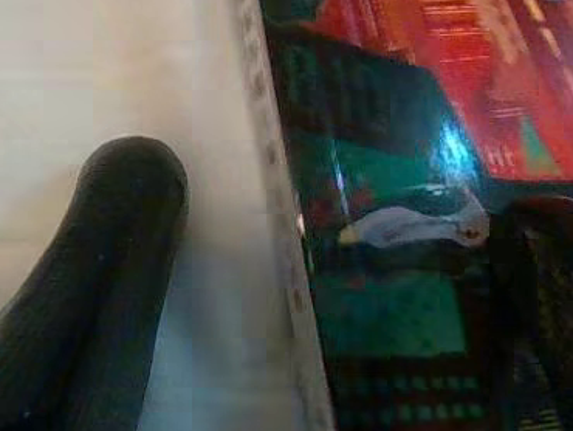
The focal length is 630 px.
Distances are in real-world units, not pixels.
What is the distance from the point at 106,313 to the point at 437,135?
0.060 meters

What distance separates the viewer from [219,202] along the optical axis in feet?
0.333

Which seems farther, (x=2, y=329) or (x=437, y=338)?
(x=437, y=338)

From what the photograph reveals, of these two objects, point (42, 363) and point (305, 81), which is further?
point (305, 81)

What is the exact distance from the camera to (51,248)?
78 mm

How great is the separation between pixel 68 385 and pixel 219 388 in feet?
0.129

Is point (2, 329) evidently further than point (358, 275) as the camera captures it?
No

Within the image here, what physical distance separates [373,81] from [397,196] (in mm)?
19

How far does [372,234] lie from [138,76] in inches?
1.83

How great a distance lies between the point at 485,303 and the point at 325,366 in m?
0.026

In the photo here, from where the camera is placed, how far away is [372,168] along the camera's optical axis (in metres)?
0.098

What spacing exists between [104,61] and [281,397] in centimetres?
6.1

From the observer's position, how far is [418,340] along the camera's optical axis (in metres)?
0.094

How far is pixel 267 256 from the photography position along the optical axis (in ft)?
0.331

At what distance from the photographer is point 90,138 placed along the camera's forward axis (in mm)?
102

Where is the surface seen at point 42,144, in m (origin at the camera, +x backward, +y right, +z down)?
(-0.100, -0.038, -0.011)

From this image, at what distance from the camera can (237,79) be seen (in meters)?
0.105

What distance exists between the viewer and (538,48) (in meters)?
0.111

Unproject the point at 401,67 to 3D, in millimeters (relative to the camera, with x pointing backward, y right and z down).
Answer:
(-102, 19, -24)

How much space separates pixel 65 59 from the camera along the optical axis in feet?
0.338

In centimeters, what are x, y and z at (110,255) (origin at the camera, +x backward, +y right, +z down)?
(-7.5, -2.0, 0.5)
